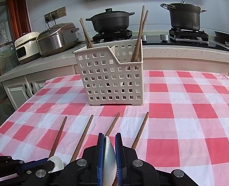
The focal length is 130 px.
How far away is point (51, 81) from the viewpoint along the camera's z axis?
1.968 ft

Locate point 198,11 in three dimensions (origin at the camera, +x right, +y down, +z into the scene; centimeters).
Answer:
(46.8, -47.1, 51.8)

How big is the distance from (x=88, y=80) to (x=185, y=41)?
0.570m

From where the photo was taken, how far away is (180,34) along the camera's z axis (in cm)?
60.0

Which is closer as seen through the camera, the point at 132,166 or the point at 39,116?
the point at 132,166

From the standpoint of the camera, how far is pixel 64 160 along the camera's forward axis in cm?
19.8

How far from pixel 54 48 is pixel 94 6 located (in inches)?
20.07

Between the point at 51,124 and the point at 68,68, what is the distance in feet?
1.223

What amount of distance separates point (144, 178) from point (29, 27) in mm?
1604

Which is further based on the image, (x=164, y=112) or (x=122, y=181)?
(x=164, y=112)

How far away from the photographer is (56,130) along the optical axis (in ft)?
0.900

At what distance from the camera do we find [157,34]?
0.909 meters

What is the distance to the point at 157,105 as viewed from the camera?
304 millimetres

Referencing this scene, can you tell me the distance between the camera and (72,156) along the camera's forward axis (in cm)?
20.3

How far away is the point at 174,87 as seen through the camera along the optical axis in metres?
0.376

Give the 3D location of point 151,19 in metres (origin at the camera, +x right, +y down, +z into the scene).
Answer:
(0.295, -0.591, 0.912)

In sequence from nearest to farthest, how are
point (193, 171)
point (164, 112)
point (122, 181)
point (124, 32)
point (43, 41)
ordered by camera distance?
point (122, 181) → point (193, 171) → point (164, 112) → point (124, 32) → point (43, 41)

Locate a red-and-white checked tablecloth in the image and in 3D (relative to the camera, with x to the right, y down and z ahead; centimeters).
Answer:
(203, 126), at (18.4, 6.3, 21.7)
